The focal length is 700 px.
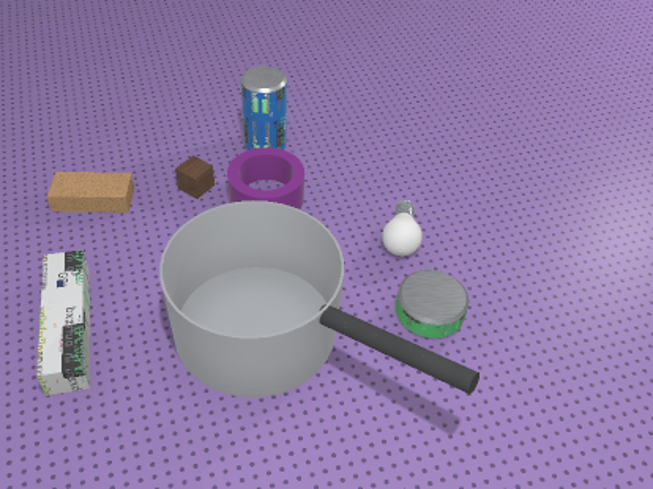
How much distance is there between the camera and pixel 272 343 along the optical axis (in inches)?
27.63

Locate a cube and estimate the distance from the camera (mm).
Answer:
(194, 177), 967 mm

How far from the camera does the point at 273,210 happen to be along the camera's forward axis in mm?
832

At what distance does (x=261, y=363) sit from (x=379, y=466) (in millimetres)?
162

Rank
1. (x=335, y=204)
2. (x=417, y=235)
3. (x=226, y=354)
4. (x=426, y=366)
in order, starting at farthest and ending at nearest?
(x=335, y=204) → (x=417, y=235) → (x=226, y=354) → (x=426, y=366)

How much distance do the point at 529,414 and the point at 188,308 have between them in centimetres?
41.3

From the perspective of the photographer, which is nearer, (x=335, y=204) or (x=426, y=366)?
(x=426, y=366)

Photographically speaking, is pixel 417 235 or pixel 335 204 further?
pixel 335 204

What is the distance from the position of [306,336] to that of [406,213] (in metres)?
0.279

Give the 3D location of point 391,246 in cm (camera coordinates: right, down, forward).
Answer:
(8.4, 0.3, 90.7)

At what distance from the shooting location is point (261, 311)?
853 millimetres

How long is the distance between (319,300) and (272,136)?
291 mm

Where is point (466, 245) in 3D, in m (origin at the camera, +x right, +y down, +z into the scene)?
(0.188, 0.001, 0.954)

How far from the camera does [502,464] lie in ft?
2.416

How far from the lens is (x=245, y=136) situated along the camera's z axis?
41.36 inches

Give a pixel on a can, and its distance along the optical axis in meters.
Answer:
(264, 108), 0.994 meters

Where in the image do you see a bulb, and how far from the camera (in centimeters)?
(402,231), 89.8 centimeters

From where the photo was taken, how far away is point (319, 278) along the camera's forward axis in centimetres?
86.2

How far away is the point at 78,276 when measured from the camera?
0.828m

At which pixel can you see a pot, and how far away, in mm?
[268,292], 874 mm

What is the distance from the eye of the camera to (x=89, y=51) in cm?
124.5
